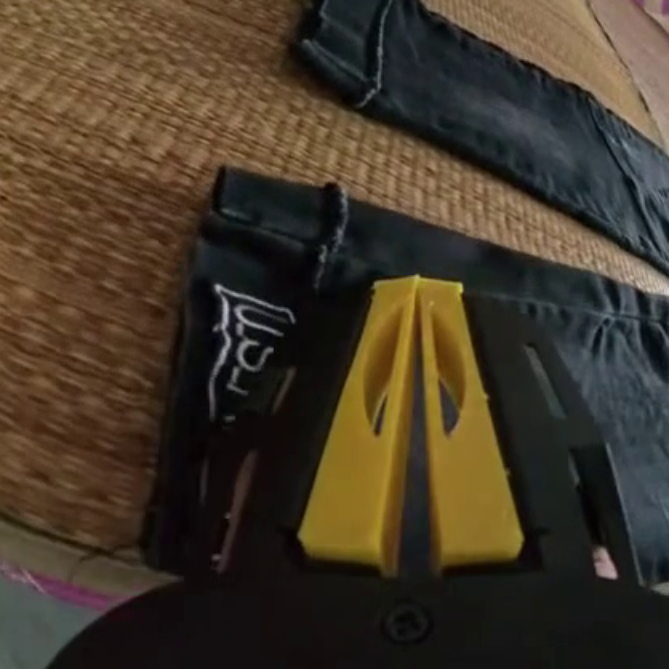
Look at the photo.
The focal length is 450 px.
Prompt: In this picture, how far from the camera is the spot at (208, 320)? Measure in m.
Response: It's 0.214 m away.

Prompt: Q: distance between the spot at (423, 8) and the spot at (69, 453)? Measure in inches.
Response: Around 19.4 in, point to point.

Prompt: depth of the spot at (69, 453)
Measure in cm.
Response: Close to 18.1 cm.

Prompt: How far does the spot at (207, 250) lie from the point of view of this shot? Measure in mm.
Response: Depth: 230 mm.

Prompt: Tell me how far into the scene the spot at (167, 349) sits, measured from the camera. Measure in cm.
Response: The spot at (167, 349) sits about 21.5 cm away.

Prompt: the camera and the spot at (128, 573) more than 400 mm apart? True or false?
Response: False.

